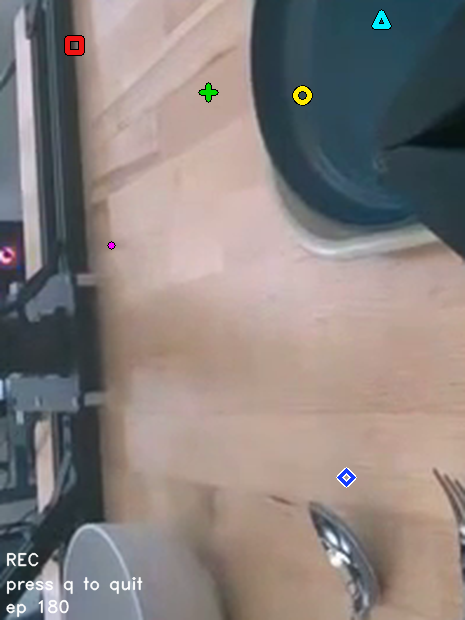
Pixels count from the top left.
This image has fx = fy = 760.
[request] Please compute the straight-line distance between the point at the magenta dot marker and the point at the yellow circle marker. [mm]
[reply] 320
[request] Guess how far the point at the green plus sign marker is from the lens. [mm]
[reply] 516
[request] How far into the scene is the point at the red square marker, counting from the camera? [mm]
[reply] 736
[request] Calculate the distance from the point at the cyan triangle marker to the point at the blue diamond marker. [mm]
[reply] 235
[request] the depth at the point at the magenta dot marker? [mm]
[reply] 675
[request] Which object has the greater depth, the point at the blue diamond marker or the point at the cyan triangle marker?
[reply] point at the blue diamond marker
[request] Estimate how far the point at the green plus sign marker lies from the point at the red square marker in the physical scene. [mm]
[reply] 282
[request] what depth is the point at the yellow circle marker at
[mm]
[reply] 393
